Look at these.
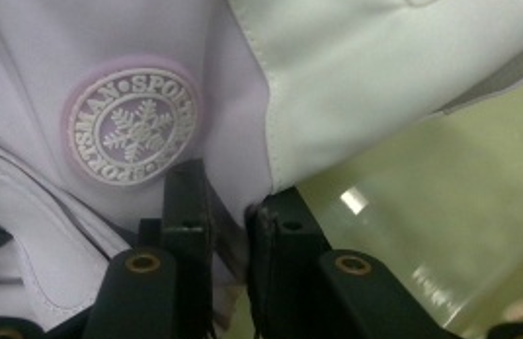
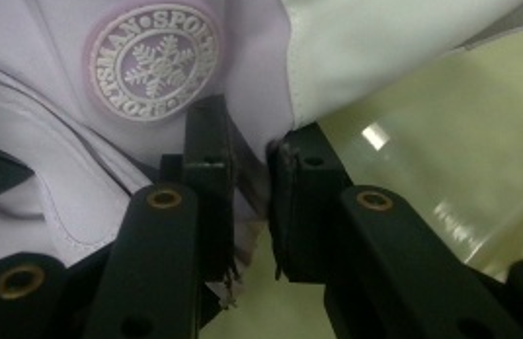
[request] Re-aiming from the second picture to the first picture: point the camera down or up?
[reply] up
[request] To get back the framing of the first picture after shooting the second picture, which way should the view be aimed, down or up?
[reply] up
